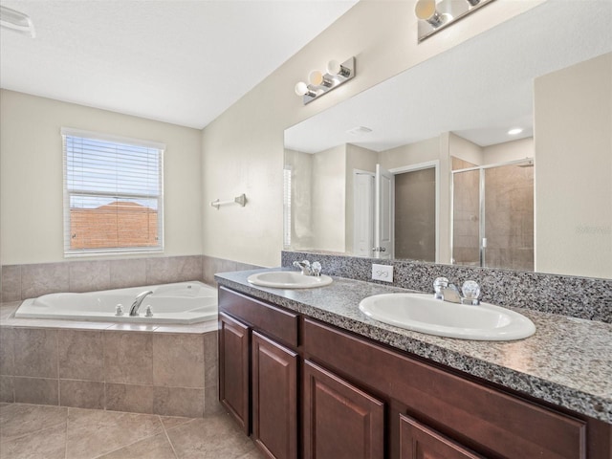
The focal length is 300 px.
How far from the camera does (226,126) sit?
3168 millimetres

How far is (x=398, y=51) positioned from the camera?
4.82 ft

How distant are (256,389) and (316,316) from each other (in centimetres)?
68

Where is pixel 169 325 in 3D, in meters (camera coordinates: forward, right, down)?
(2.11, -0.95, 0.67)

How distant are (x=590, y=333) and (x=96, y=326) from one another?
2.59 meters

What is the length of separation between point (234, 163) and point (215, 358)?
1818 millimetres

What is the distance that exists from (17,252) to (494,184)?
3691mm

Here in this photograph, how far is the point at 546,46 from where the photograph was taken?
103 cm

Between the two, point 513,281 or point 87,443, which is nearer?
point 513,281

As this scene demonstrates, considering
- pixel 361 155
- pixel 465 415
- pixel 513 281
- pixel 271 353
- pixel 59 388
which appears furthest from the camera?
pixel 59 388

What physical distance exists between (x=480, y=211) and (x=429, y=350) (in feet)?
2.38

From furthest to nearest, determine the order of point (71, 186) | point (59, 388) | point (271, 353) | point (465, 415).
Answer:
point (71, 186) > point (59, 388) > point (271, 353) > point (465, 415)

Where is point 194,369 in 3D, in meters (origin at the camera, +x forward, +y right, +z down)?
(1.99, -0.74, 0.93)

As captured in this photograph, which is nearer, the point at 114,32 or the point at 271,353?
the point at 271,353

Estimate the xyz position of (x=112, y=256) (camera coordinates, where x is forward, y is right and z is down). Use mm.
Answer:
(3174, -2036, 286)

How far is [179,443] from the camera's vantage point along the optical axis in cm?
176

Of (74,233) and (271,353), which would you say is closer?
(271,353)

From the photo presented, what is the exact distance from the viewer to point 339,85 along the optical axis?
1.80m

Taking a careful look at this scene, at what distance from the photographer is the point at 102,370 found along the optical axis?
2.07m

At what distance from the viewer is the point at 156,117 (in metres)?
3.31

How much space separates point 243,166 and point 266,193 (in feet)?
1.68

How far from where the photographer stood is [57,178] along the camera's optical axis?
2883mm

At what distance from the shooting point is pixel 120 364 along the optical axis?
205 centimetres
